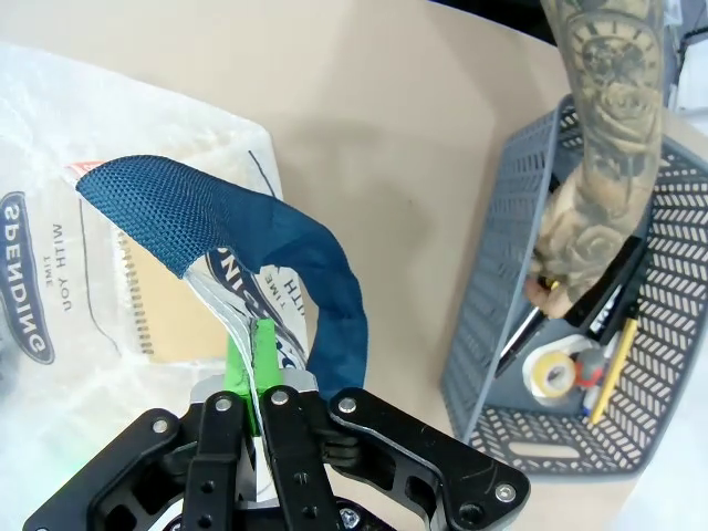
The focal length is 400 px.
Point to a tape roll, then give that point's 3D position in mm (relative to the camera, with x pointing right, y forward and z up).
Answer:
(550,374), at (173, 327, -91)

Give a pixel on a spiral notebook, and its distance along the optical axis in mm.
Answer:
(166, 321), 271 mm

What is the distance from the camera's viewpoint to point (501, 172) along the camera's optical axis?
0.944ft

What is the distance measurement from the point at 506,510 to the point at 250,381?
0.248 feet

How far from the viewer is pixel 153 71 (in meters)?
0.256

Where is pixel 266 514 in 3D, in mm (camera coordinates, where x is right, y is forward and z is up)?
(-19, 71, -50)

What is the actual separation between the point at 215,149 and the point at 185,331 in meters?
0.133

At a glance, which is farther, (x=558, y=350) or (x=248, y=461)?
(x=558, y=350)

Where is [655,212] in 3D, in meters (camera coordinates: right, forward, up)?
(0.290, 0.316, 0.060)

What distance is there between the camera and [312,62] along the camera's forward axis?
26.8cm

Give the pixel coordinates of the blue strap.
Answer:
(321, 277)

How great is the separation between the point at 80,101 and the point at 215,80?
0.377ft

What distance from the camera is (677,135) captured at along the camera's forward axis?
0.985 ft

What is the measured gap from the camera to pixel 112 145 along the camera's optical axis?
0.246 metres

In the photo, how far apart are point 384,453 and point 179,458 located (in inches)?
2.05

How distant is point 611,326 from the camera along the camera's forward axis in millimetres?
319

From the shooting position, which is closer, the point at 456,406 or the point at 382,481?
the point at 382,481

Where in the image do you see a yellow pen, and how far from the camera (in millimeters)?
[612, 371], 322 millimeters

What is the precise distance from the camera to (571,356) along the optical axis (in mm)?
326

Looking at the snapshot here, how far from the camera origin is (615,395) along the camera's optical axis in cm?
33.0
